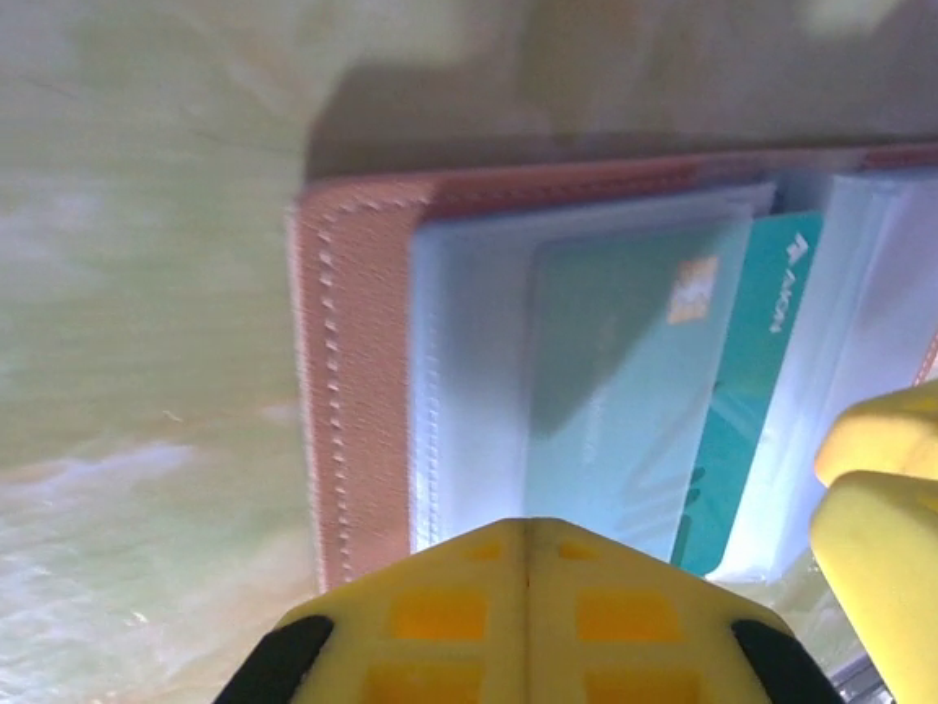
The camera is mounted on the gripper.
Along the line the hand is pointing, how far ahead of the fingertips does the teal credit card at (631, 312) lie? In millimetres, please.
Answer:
Around 15 millimetres.
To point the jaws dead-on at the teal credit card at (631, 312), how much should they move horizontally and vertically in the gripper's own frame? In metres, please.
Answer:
Right by 0.015 metres; up by 0.026 metres.
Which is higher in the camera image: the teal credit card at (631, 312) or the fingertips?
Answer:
The teal credit card at (631, 312).
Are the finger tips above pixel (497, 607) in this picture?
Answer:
Yep.
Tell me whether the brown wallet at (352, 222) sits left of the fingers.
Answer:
Yep.
